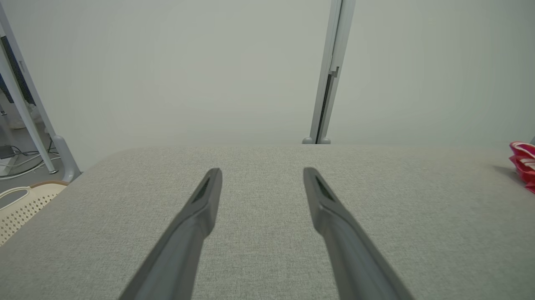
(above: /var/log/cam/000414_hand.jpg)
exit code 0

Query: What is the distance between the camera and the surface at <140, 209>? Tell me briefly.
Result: About 279 millimeters from the camera.
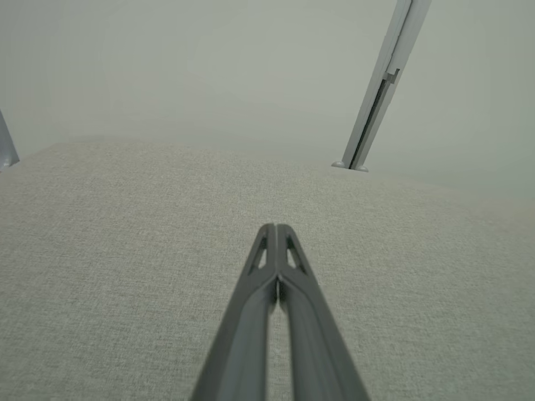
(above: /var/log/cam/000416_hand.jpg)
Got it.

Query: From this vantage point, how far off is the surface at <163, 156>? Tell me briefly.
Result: Roughly 408 millimeters.
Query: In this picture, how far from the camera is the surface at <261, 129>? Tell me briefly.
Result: Maybe 776 millimeters.
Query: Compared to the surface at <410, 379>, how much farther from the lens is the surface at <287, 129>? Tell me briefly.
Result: Estimated 590 millimeters.
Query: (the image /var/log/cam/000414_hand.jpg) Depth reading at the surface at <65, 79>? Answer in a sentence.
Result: Its depth is about 664 millimeters.
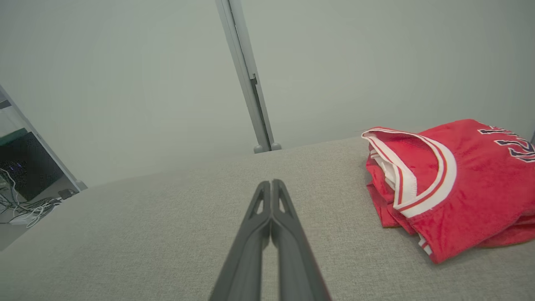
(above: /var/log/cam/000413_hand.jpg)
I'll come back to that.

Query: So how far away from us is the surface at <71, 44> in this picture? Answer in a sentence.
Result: It's about 718 millimeters away.
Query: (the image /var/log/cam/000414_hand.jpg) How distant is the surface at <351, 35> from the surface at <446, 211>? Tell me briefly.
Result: ~605 millimeters
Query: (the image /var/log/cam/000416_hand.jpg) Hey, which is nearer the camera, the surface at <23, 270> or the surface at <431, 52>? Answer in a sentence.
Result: The surface at <23, 270> is closer.
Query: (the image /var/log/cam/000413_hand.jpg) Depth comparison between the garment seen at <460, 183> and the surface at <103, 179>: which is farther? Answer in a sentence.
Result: The surface at <103, 179> sits farther back.
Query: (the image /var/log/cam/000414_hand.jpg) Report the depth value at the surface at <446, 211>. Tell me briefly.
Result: 293 millimeters.
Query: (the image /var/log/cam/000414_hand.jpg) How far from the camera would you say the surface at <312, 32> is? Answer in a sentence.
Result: That's 653 millimeters.
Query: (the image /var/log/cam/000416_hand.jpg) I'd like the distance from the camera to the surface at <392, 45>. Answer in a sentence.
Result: The surface at <392, 45> sits about 646 millimeters away.
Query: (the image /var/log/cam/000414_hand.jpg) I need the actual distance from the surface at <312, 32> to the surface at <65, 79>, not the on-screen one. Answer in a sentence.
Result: I'd say 851 millimeters.
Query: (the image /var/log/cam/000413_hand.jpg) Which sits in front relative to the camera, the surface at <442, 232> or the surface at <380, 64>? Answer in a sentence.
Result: It looks like the surface at <442, 232> is nearer.
